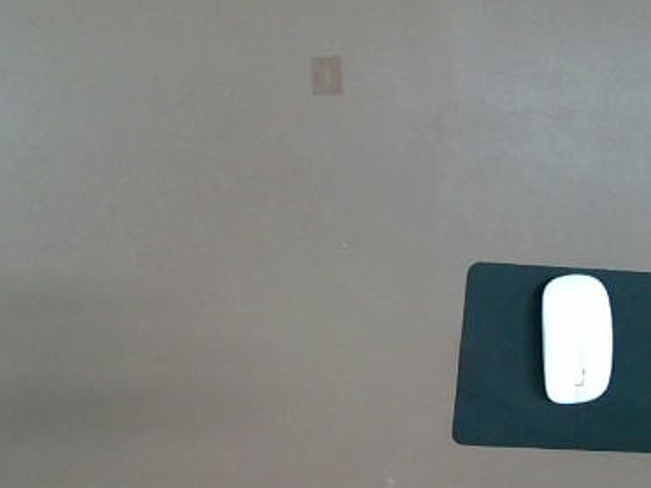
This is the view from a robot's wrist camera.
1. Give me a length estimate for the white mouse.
10.8 centimeters
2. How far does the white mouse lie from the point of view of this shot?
56.4 centimeters
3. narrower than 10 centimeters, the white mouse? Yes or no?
Yes
